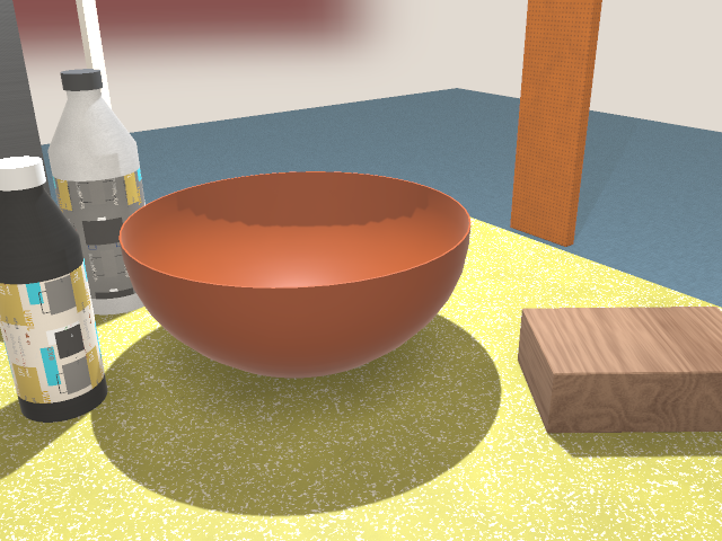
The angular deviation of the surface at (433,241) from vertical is 20 degrees.
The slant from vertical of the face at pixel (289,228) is 30 degrees.
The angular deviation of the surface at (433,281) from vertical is 6 degrees.
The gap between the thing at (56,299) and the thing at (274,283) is 24 mm.
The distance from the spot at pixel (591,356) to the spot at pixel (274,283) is 279 mm.
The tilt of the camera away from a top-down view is 67 degrees.
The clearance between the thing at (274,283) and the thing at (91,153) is 39 mm.
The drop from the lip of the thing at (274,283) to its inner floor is 102 mm.
